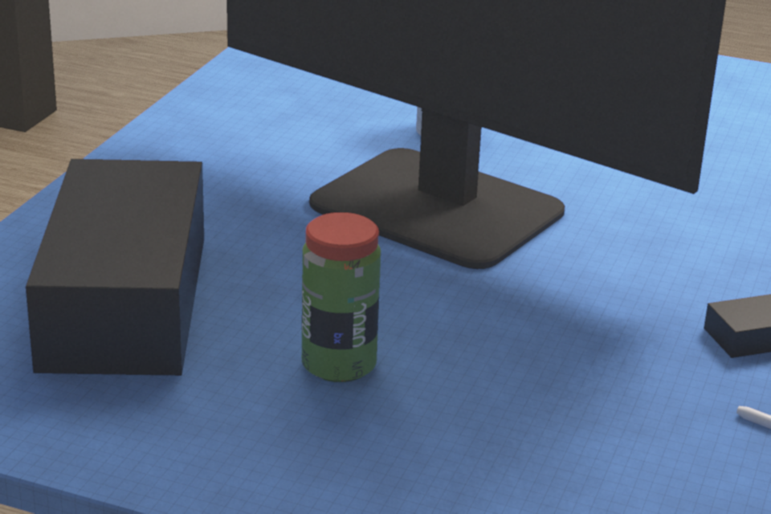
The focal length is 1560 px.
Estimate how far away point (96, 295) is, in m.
1.255
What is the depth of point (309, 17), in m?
1.571
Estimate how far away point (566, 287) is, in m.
1.446
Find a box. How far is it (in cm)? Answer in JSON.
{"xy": [118, 269], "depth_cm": 127.7}
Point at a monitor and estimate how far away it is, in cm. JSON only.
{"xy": [506, 82], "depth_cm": 145.9}
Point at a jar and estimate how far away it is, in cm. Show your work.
Position in the image: (340, 297)
Edges: (340, 381), (341, 213)
Size in pixels = sqrt((341 - 340)^2 + (381 - 213)^2) = 168 px
Actual size: about 13.9 cm
Depth = focal length * actual size / size in pixels = 1560 * 13.9 / 168 = 129.1 cm
